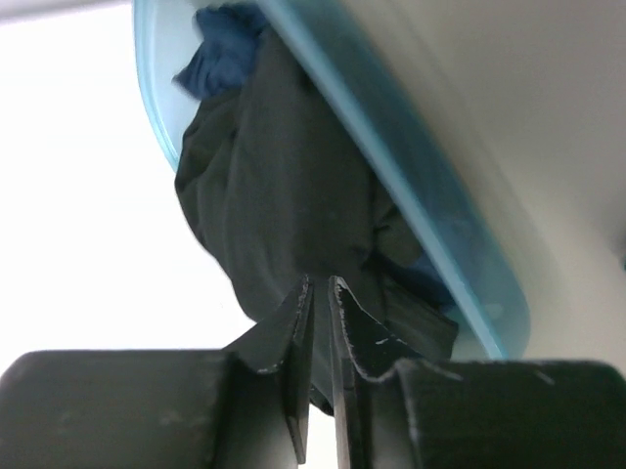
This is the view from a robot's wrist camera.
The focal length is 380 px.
(1) between the surface at x=129, y=165 and the surface at x=264, y=433 which is further from camera
Solution: the surface at x=129, y=165
(2) what's the real distance the surface at x=307, y=83 to the surface at x=514, y=289
(Unit: cm) Say it as you would aloud.
Solution: seventeen centimetres
(3) What depth would a depth sensor at the camera report for the surface at x=202, y=287? (Unit: cm) Say it as you would aloud.
Solution: thirty-six centimetres
(4) For my depth test, please say which of the surface at x=53, y=38 and the surface at x=575, y=327 is the farther object.
Solution: the surface at x=53, y=38
(5) Camera-to-surface at x=307, y=83 range? (Unit: cm) Say it as you would aloud.
Solution: eighteen centimetres
(6) What depth would a depth sensor at the camera report for the surface at x=514, y=289? (Unit: cm) Say it as you would aloud.
Solution: twenty-three centimetres
